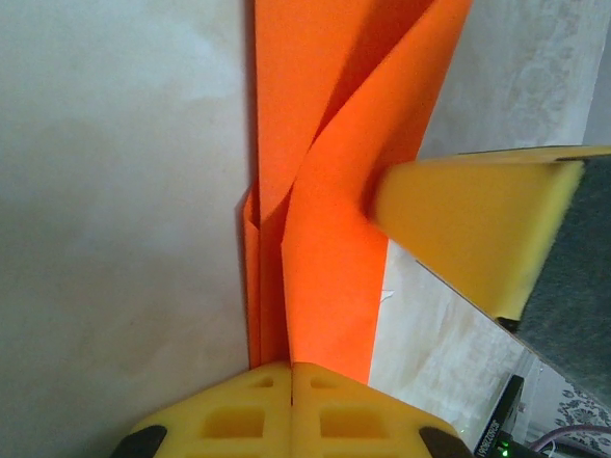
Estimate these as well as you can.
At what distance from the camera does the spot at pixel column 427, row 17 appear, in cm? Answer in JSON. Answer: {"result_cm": 10.0}
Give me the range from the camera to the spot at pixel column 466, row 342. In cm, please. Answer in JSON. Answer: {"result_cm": 23.3}
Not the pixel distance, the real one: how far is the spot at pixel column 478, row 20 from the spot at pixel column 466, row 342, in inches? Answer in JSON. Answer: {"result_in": 6.5}
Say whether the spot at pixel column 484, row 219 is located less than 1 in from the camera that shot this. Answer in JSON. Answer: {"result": false}
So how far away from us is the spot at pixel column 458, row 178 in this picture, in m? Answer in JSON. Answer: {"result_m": 0.088}
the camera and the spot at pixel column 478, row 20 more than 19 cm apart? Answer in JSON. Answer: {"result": false}
